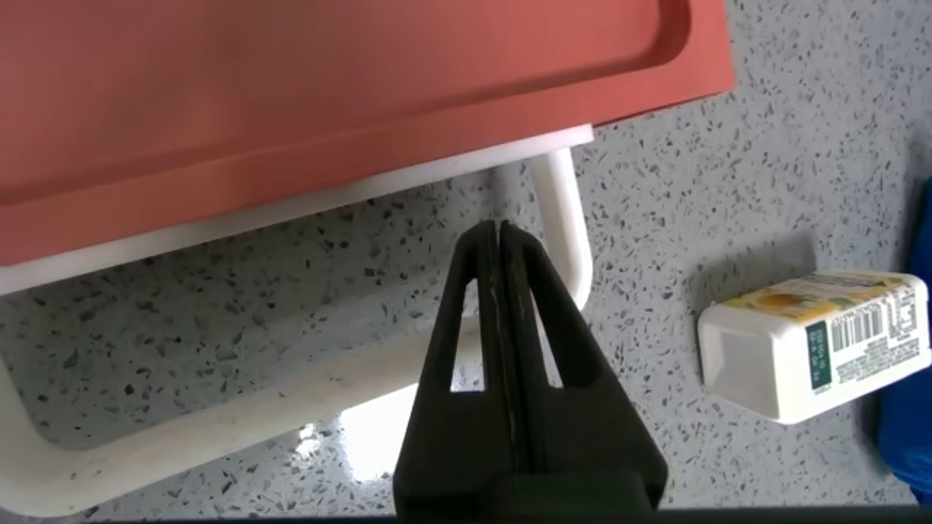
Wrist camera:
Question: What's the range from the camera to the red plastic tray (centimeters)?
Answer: 6.9

